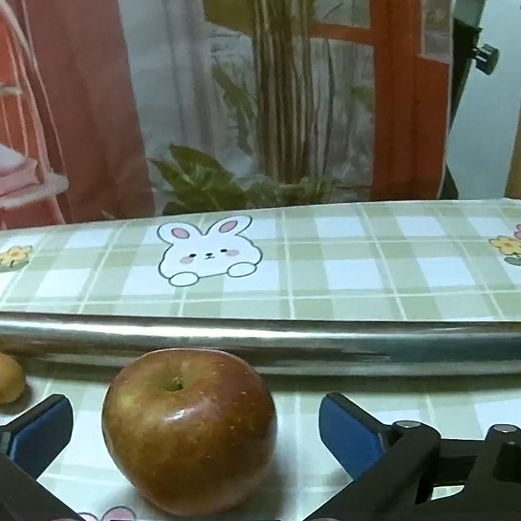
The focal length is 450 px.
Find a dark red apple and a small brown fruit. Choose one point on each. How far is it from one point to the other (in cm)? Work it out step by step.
Dark red apple: pixel (190, 430), depth ≈ 13.4 cm
Small brown fruit: pixel (0, 377), depth ≈ 21.1 cm
Gap across the image ≈ 9.8 cm
Depth gap = 21.1 − 13.4 = 7.7 cm
Straight-line distance = √(gap across the image² + depth gap²) = √(9.8² + 7.7²) = 12.5 cm
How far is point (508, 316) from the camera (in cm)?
21.9
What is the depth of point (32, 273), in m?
0.32
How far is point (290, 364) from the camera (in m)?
0.20
